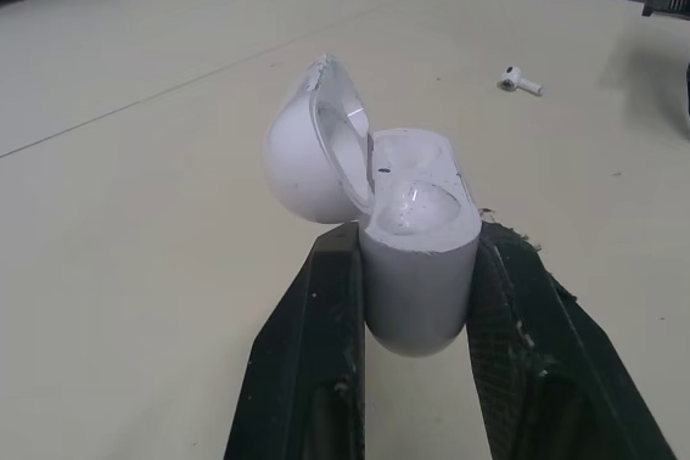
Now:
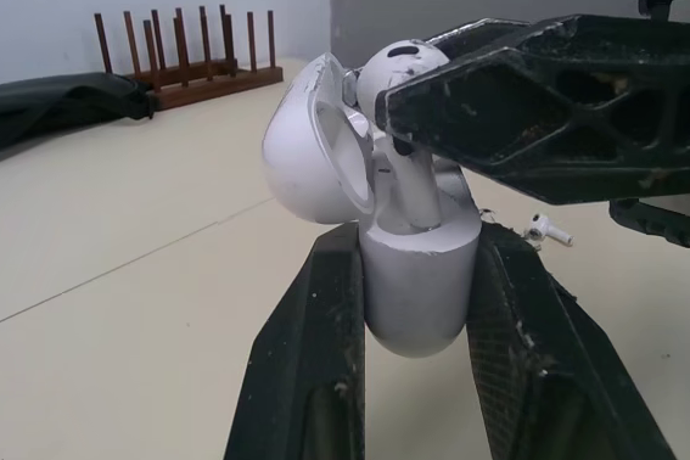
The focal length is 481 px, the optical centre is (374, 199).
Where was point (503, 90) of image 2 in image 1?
moved
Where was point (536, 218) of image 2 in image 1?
[510, 70]
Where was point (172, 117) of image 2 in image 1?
out of view
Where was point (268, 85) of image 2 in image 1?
out of view
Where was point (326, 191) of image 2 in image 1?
moved
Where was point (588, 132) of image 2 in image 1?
moved
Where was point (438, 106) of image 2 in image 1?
moved
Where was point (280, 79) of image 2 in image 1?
out of view
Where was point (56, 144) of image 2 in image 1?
[12, 9]
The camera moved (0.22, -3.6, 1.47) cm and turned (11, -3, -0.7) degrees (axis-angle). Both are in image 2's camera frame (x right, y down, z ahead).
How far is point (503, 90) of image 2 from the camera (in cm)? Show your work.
In image 1: it moved, so can't triangulate
Depth ≈ 6.3 cm
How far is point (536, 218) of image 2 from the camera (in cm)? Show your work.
In image 1: (510, 70)
Lens distortion: small
Without the rotation = (510, 70) rotated by (-11, 3, 0.7) degrees = (534, 166)
Disparity in y = 166 − 218 = -52 px
Pixels from centre = 166 − 199 = -33 px
Depth = (focal length × move down − pixels from centre × move ahead) / disparity = (481 × (-3.6) − (-33) × 1.47) / (-52) = (-1731.6 − (-48.51)) / (-52) = -1683.09 / (-52) = 32.4 cm
